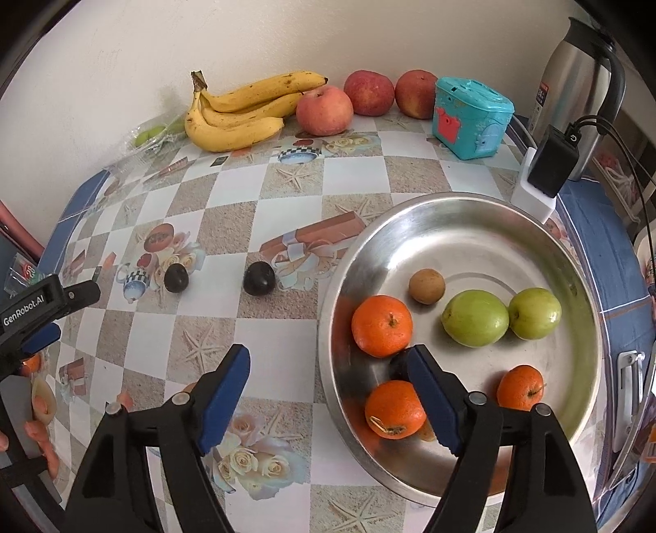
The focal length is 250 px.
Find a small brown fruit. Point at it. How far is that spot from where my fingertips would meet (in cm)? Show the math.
Where the fingertips would meet: pixel (328, 351), depth: about 12.9 cm
Small brown fruit: pixel (427, 286), depth: about 16.3 cm
Ahead = object depth - fingertip depth = 16.3 - 12.9 = 3.4 cm
Right of the fingertips: about 6.8 cm
Down from the fingertips: about -3.4 cm
Total distance = sqrt(ahead^2 + right^2 + down^2) = sqrt(3.4^2 + 6.8^2 + (-3.4)^2) = 8.3 cm
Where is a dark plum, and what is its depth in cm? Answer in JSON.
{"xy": [400, 363], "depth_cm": 14.3}
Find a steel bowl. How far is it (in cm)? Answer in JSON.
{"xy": [472, 213], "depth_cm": 18.2}
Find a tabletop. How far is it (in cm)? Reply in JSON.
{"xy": [287, 193], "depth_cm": 24.2}
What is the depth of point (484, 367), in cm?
15.1
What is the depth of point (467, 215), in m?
0.184
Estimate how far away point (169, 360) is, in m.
0.184
